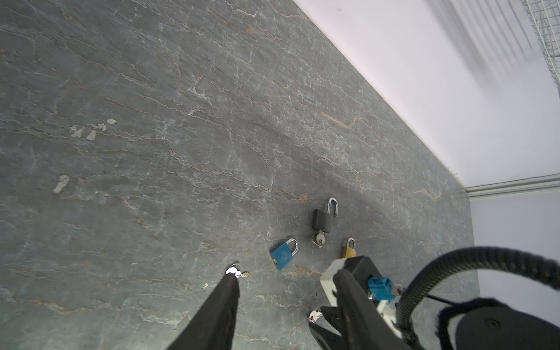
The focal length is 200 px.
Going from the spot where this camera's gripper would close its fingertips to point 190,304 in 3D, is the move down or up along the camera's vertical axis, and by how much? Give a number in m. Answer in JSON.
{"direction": "down", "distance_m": 0.078}

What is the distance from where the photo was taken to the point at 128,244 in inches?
7.52

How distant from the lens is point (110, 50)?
0.22 metres

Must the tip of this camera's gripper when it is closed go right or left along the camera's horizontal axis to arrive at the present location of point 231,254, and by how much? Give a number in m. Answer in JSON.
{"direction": "left", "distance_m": 0.063}

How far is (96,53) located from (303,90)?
0.29 meters

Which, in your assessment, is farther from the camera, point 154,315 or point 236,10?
point 236,10

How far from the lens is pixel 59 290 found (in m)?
0.16

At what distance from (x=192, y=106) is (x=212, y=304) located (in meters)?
0.24

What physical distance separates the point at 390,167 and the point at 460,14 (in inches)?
12.19

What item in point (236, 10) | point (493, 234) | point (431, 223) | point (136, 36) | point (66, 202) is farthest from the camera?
point (493, 234)

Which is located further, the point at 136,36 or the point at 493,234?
the point at 493,234

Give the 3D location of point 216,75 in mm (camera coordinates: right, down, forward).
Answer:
(-96, -131, 284)

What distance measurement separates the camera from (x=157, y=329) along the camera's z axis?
7.40 inches

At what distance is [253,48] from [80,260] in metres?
0.34

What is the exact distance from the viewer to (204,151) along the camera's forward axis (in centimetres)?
25.0

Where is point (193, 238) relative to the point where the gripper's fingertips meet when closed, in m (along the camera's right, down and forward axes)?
(-0.100, 0.019, 0.127)

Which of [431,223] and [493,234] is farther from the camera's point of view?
[493,234]

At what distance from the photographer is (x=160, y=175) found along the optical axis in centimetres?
21.8

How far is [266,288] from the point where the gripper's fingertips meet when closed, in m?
0.18

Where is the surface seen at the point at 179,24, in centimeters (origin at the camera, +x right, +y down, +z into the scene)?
(-14.4, -19.1, 27.1)

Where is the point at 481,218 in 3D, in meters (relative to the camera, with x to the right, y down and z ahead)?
(0.695, 0.150, 0.688)

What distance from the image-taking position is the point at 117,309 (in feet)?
0.58

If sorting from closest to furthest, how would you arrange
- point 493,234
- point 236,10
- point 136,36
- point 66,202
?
point 66,202, point 136,36, point 236,10, point 493,234

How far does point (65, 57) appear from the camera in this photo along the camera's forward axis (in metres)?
0.20

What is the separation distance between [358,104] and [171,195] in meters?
0.42

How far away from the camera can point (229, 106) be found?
0.928ft

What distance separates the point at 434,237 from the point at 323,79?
47.3 centimetres
